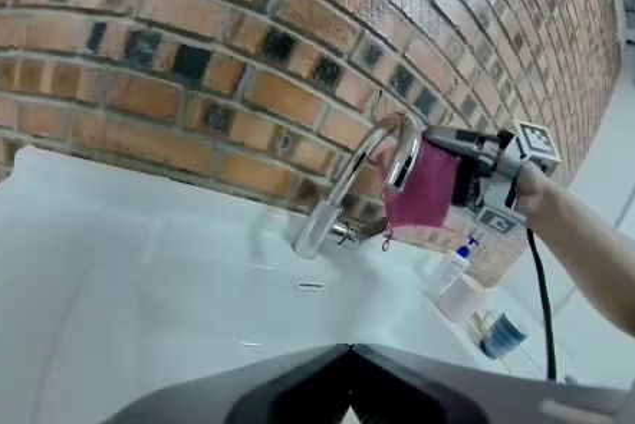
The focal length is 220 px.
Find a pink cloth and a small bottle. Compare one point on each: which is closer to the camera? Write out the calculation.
Pink cloth: at (424, 201), depth ≈ 30.8 cm
Small bottle: at (453, 265), depth ≈ 49.6 cm
Depths: 30.8 < 49.6
Answer: pink cloth
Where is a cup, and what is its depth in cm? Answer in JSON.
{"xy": [503, 337], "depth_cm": 36.3}
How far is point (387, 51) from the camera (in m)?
0.281
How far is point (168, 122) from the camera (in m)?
0.236
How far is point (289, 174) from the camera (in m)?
0.352
